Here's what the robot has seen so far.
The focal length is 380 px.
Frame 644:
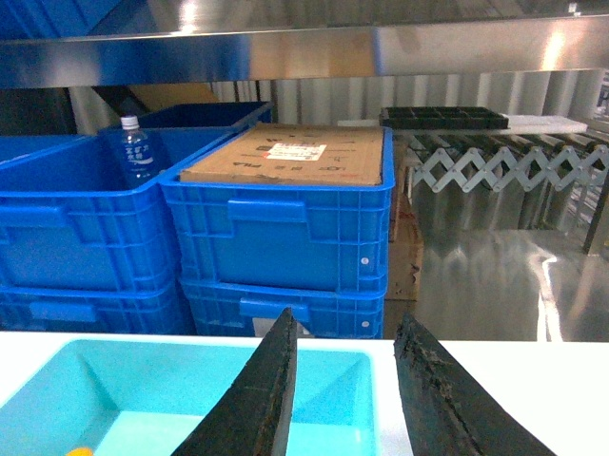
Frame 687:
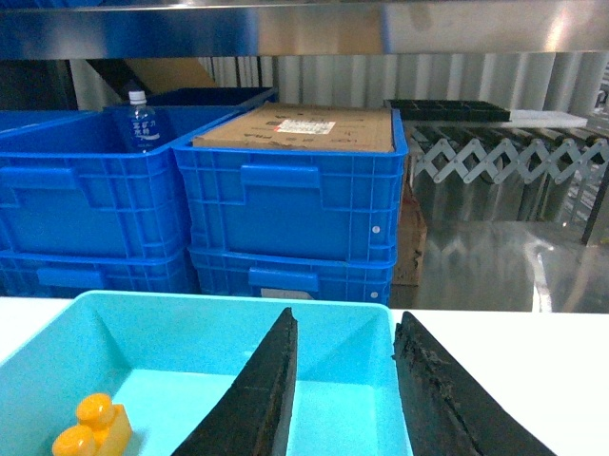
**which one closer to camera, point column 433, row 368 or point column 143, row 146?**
point column 433, row 368

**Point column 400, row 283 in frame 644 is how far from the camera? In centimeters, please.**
approx. 93.4 cm

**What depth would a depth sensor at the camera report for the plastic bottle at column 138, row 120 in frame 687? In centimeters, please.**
approx. 78.1 cm

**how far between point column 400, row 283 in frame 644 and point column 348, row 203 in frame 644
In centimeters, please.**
approx. 50.6 cm

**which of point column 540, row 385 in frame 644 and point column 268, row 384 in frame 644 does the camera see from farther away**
point column 540, row 385 in frame 644

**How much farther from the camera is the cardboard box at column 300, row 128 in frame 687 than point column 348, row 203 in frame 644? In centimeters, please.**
17.8 cm

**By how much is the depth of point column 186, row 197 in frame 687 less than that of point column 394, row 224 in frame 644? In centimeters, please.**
35.4 cm

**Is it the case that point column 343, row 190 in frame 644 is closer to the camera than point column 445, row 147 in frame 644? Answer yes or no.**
yes

